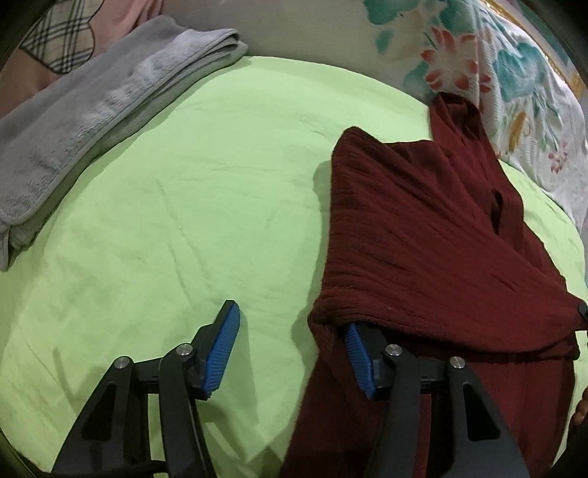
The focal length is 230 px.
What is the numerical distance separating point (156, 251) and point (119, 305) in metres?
0.04

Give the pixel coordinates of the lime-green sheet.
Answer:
(191, 191)

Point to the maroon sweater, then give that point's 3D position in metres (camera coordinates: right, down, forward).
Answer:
(423,228), at (0.104, -0.012, 0.153)

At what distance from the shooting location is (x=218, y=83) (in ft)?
0.84

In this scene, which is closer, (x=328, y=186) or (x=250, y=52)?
(x=328, y=186)

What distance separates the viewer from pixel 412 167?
0.584 ft

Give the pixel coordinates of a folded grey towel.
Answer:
(92, 110)

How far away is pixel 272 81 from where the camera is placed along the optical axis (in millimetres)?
272

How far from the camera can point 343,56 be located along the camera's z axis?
0.30 m

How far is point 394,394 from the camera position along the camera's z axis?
0.167 feet

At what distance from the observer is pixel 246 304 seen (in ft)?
0.39

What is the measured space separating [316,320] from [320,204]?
0.291 feet

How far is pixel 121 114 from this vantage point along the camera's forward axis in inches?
6.70

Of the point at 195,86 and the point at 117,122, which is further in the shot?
the point at 195,86

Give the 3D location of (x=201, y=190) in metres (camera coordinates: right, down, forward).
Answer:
(-0.065, -0.041, 0.159)

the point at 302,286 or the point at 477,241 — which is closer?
the point at 302,286

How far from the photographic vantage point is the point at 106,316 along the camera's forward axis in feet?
0.32

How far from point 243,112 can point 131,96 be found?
0.14 m

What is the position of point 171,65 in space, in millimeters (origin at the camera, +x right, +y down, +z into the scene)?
(-158, -243, 204)

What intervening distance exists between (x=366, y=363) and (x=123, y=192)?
7.93 inches
